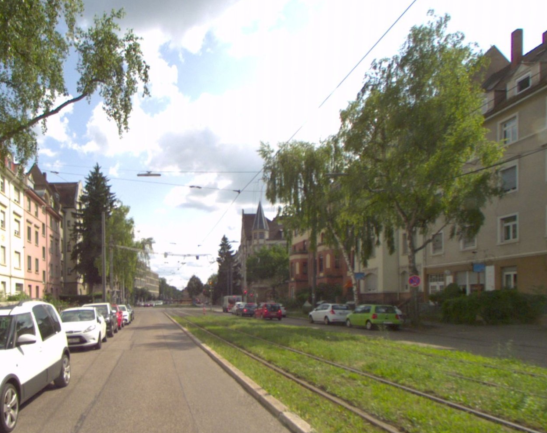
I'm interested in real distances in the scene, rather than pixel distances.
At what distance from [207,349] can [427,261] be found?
30551 millimetres

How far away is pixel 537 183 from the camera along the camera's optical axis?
100 ft

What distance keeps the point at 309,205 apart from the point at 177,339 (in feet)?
53.3

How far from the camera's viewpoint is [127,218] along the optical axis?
54.3 meters

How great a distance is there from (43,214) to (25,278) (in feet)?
37.4

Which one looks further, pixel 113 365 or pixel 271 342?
pixel 271 342

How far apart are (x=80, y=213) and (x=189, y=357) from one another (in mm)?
49997

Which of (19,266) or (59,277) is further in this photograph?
(59,277)

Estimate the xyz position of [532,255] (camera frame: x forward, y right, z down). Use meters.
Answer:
(29.89, 15.08, 2.85)

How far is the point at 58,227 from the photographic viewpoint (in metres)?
52.1

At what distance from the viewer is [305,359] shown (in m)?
10.4

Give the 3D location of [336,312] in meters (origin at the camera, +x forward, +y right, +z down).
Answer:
(27.59, 3.85, 6.31)

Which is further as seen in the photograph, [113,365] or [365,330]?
[365,330]

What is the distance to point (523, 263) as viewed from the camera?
3044 cm

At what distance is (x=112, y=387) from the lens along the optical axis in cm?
676

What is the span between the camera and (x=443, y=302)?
98.6 ft

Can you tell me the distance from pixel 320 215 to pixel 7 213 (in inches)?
1069

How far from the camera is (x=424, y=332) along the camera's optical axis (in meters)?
22.5

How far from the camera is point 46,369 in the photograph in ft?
17.1

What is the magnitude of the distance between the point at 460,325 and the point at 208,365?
1993 centimetres

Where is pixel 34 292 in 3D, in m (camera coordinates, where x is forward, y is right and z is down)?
(39.03, -26.42, 7.69)

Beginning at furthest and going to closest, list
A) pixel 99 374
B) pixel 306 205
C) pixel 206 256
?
pixel 206 256
pixel 306 205
pixel 99 374

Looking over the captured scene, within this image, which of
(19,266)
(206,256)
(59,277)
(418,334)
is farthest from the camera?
(59,277)
